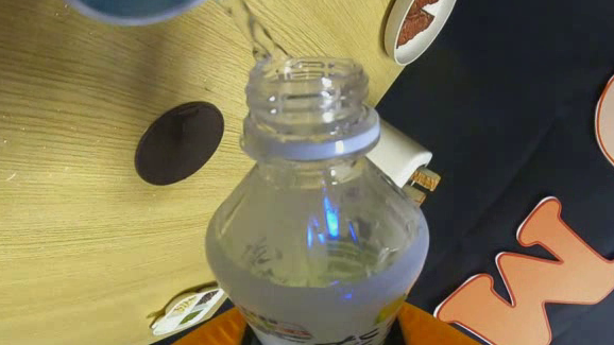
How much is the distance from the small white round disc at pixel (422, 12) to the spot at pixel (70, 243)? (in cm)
Approx. 55.7 centimetres
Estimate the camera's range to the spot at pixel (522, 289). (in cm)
Approx. 54.0 centimetres
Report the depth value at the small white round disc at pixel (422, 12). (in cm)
Approx. 44.5 centimetres
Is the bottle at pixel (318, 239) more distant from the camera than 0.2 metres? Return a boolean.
False
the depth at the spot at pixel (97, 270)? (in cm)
Approx. 33.0 centimetres
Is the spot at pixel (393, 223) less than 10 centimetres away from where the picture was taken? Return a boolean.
True
